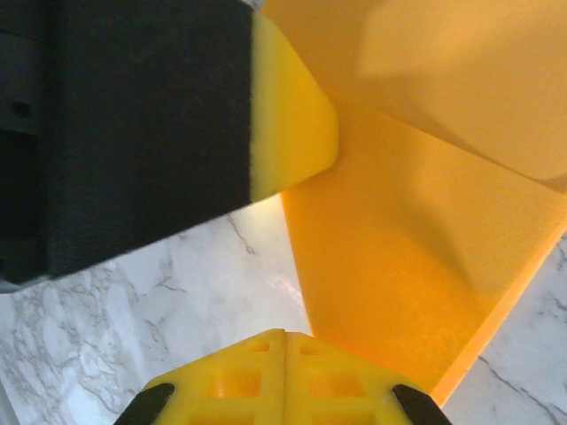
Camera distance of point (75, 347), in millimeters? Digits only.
184
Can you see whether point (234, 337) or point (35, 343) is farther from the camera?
point (35, 343)
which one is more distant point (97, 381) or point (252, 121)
point (97, 381)
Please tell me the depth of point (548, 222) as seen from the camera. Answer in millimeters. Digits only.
68
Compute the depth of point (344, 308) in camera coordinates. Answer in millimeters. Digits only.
94
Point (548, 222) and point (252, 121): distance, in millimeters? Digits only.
61
